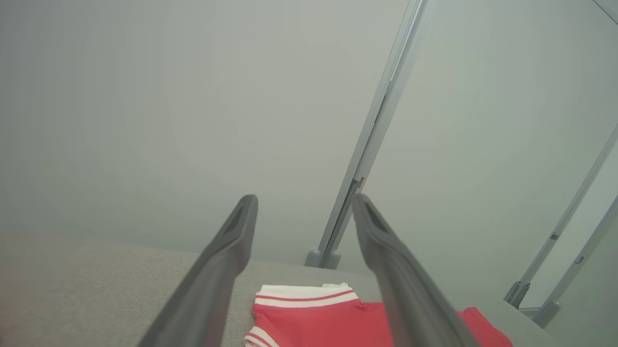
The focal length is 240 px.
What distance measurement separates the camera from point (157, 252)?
0.355 metres

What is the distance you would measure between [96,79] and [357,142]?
603 mm

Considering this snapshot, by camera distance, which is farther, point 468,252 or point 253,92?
point 468,252

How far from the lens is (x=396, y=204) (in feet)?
2.442

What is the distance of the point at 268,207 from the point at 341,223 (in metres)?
0.231

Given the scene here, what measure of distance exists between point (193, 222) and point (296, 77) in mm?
443

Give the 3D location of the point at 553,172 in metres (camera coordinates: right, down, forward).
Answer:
(0.862, -0.042, 0.800)

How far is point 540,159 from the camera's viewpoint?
771 mm

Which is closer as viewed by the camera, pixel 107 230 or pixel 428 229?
pixel 107 230

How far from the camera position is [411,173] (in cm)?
71.4

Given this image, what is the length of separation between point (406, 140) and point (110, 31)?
731 millimetres

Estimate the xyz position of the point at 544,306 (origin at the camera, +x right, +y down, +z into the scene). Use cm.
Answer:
(94.3, 49.4, 89.7)

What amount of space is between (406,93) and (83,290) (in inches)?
28.83

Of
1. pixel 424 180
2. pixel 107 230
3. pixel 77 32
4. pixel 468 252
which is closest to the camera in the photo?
pixel 77 32

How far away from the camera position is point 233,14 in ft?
1.574

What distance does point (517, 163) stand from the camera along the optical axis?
2.501ft

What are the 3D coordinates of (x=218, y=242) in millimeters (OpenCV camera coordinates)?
(-30, 19, 77)

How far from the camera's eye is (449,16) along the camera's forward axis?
56.0 cm

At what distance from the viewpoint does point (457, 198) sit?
2.546 ft

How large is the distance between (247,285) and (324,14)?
1.866 ft

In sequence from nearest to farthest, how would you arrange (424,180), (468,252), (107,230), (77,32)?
(77,32) < (107,230) < (424,180) < (468,252)

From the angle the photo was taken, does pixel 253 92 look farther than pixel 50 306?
Yes

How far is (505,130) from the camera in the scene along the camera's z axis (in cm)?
71.0
